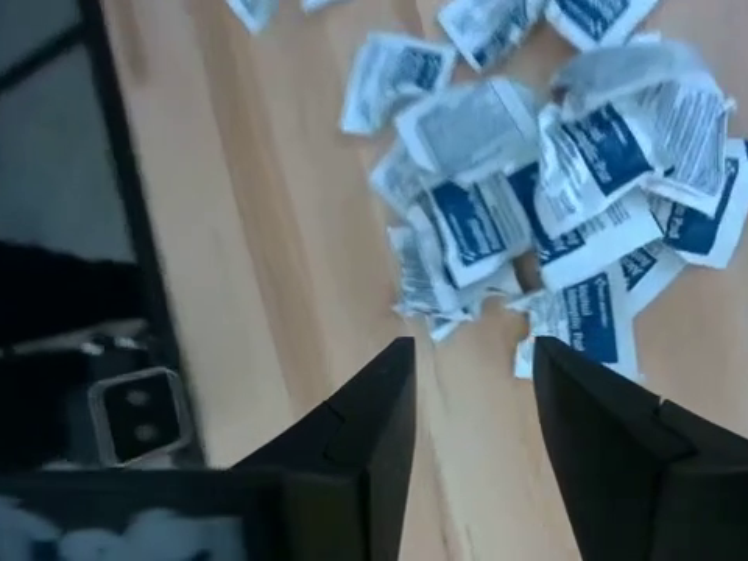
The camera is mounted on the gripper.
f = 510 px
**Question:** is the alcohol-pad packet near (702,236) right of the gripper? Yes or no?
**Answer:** Yes.

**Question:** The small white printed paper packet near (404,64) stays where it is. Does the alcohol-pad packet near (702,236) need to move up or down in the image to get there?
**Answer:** up

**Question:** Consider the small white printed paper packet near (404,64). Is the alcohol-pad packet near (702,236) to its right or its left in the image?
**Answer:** right

